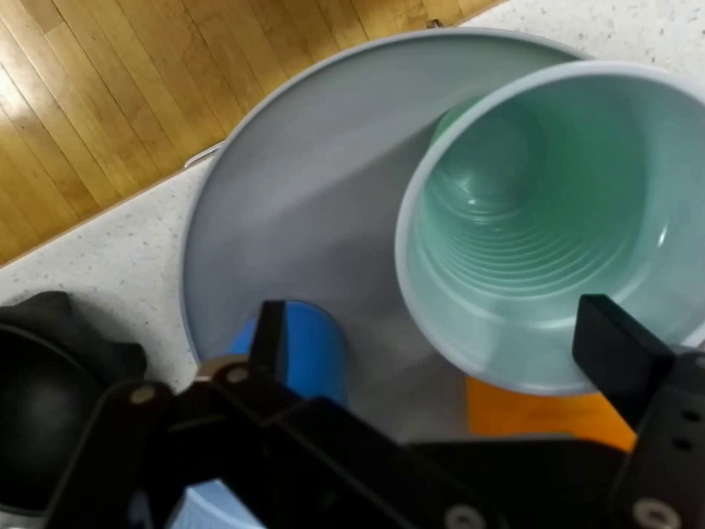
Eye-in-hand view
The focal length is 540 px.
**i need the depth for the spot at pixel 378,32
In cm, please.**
104.6 cm

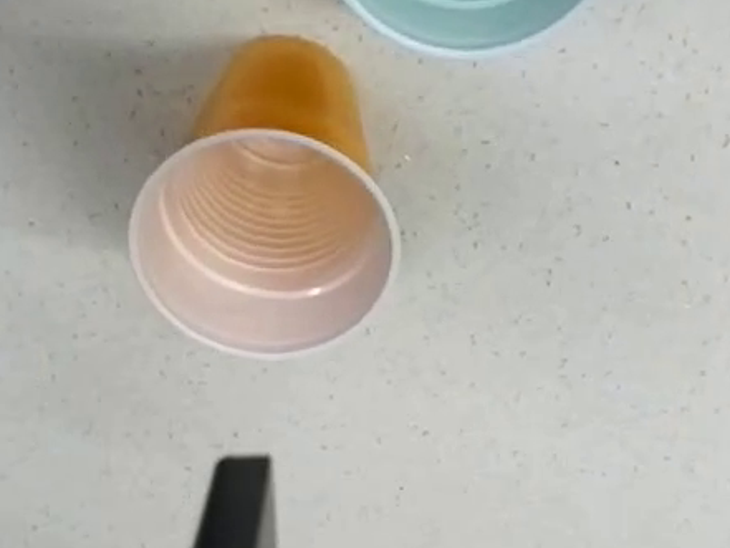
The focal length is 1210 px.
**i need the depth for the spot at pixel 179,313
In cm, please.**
43.6 cm

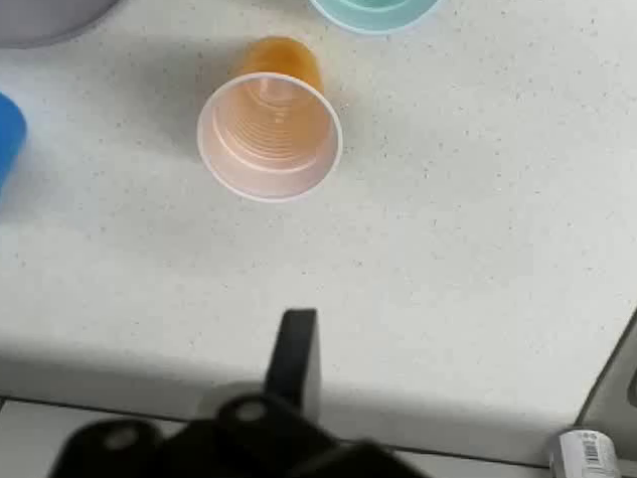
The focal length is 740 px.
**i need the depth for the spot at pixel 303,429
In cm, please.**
11.1 cm

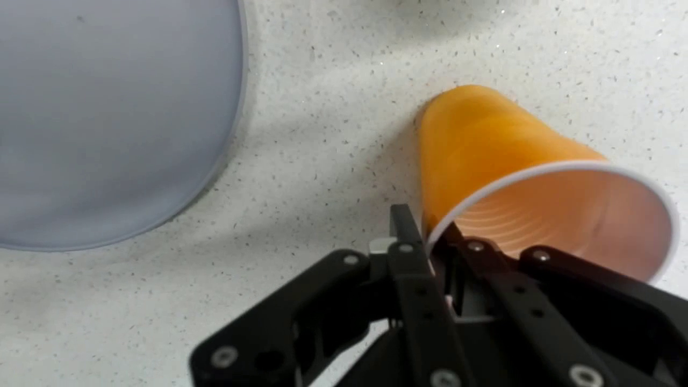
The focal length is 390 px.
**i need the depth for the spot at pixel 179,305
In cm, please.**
29.5 cm

